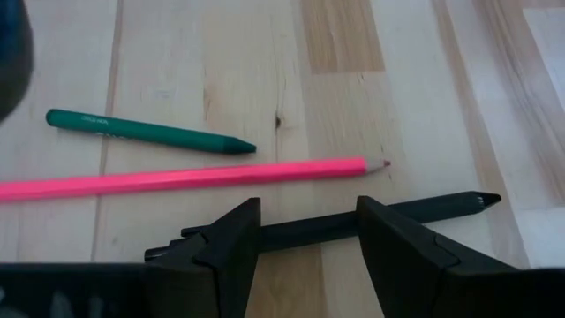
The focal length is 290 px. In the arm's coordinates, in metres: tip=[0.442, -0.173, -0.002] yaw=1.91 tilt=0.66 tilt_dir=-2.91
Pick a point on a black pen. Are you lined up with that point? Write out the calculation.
Black pen: pixel (415, 210)
Spot straight below the gripper: (310, 212)
Error right in the image ≈ 0.039 m
Error up in the image ≈ 0.000 m
Image right, in the arm's axes = (cos(yaw), sin(yaw)) = (cos(1.91), sin(1.91)) = (-0.333, 0.943)
Image up, in the arm's axes = (-sin(yaw), cos(yaw)) = (-0.943, -0.333)
Move = error right · image right + error up · image up = 0.039 · (-0.333, 0.943) + 0.000 · (-0.943, -0.333) = (-0.013, 0.037) m
New position = tip + move = (0.442, -0.173) + (-0.013, 0.037) = (0.429, -0.136) m
Distance to move = √((-0.013)² + 0.037²) = 0.039 m
Lined up (within 0.02 m)? 0.039 ≥ 0.02, so no
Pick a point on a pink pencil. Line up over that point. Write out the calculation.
Pink pencil: pixel (184, 177)
Spot straight below the gripper: (310, 212)
Error right in the image ≈ -0.048 m
Error up in the image ≈ 0.012 m
Image right, in the arm's axes = (cos(yaw), sin(yaw)) = (cos(1.91), sin(1.91)) = (-0.333, 0.943)
Image up, in the arm's axes = (-sin(yaw), cos(yaw)) = (-0.943, -0.333)
Move = error right · image right + error up · image up = -0.048 · (-0.333, 0.943) + 0.012 · (-0.943, -0.333) = (0.005, -0.049) m
New position = tip + move = (0.442, -0.173) + (0.005, -0.049) = (0.447, -0.222) m
Distance to move = √(0.005² + (-0.049)²) = 0.049 m
Lined up to begin with (within 0.02 m)? 0.049 ≥ 0.02, so no
